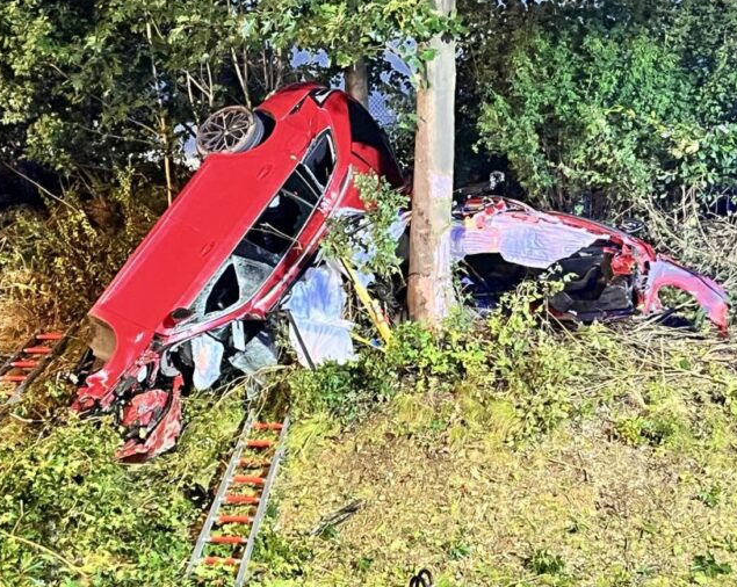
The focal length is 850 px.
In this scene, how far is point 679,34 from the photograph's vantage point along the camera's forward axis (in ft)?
29.5

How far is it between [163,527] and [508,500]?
277 centimetres

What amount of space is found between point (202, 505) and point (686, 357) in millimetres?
4674

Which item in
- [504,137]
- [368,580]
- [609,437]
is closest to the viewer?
[368,580]

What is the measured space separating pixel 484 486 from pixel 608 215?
156 inches

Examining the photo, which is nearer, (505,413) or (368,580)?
(368,580)

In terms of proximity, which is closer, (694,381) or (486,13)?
(694,381)

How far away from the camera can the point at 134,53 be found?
9.61m

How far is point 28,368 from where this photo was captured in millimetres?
9237

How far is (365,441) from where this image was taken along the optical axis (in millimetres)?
7574

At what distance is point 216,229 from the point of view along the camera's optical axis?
7.59 meters

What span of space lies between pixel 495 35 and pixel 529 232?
7.98 feet

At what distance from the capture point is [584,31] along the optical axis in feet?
29.6

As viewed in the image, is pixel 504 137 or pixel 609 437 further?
pixel 504 137

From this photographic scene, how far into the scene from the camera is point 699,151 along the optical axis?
892 cm

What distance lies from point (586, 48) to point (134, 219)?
542 cm

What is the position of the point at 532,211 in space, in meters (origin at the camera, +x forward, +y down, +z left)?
(8.48, -0.81, -1.63)

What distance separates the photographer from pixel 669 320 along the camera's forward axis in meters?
8.65

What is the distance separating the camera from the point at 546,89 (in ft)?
28.9

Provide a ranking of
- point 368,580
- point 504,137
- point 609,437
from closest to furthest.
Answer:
point 368,580, point 609,437, point 504,137

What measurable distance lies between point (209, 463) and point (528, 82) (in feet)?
16.4

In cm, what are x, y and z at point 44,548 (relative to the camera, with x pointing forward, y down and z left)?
(642, 192, 244)

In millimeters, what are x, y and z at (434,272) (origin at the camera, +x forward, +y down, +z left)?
(8289, -209, -643)
